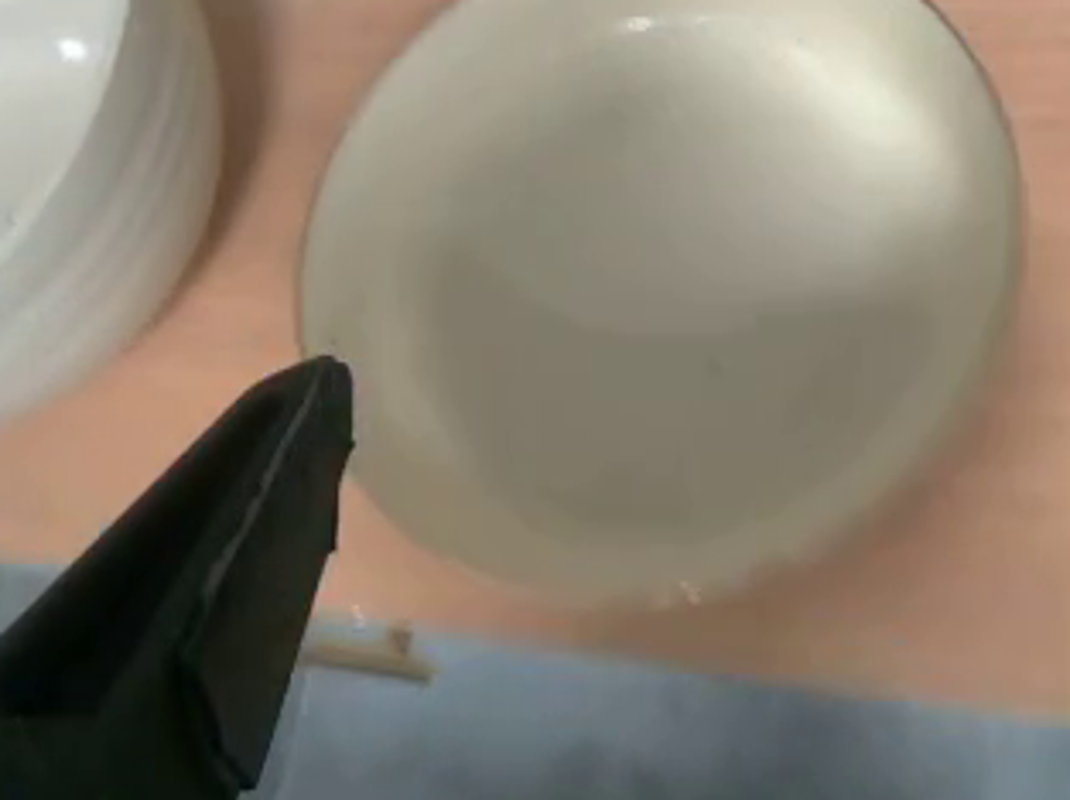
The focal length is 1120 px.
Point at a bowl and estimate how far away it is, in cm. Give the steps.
Pixel: (658, 282)
Edges: (305, 263), (1017, 263)
Span in the image = 1017 - 305 = 712 px
Physical span ≈ 15.8 cm
Distance = focal length · physical span / span in the image = 1120 · 15.8 / 712 = 24.9 cm
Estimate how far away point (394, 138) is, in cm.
26.6
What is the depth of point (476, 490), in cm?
25.0
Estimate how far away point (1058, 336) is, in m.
0.24
